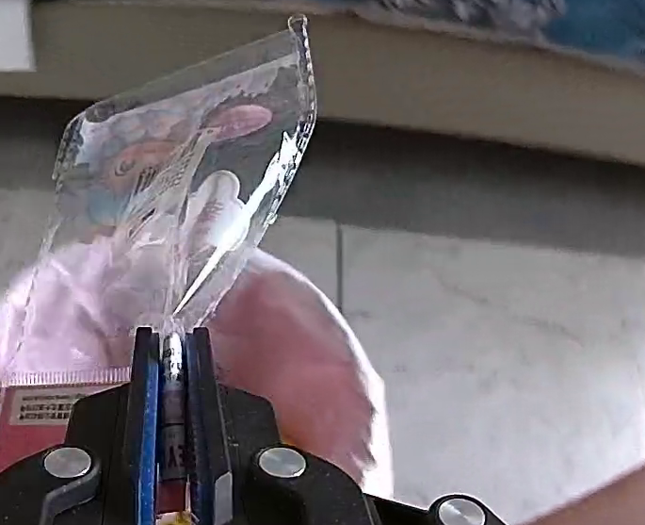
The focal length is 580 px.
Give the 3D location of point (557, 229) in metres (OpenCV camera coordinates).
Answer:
(0.377, -0.043, 0.869)

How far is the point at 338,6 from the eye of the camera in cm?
55.9

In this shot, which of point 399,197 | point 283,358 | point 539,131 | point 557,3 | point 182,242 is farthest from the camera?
point 399,197

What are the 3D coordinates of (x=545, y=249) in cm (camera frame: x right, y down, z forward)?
(34.1, -1.3, 83.7)

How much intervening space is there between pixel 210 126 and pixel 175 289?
0.173ft

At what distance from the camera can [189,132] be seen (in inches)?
6.47

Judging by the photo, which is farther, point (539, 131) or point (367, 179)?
point (367, 179)

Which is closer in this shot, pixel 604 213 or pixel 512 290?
pixel 512 290

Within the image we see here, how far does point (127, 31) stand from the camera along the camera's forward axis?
59.2 cm

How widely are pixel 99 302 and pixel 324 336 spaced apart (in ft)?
0.82

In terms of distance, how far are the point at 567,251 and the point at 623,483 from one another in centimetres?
57.7

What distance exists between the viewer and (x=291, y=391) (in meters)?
0.42

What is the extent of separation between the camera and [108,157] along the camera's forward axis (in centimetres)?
17.0

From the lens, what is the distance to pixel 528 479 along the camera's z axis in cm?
62.0

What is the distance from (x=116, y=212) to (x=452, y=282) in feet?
2.15

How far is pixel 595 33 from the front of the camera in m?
0.58

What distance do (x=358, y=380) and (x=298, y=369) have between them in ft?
0.20

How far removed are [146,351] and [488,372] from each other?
0.65 metres

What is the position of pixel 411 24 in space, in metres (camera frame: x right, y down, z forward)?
(0.108, -0.256, 0.605)

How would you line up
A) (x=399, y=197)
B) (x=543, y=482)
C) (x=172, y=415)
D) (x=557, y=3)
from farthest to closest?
(x=399, y=197)
(x=543, y=482)
(x=557, y=3)
(x=172, y=415)

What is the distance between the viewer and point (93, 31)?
0.58 meters

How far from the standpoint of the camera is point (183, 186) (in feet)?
0.51

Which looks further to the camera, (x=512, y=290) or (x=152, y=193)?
(x=512, y=290)
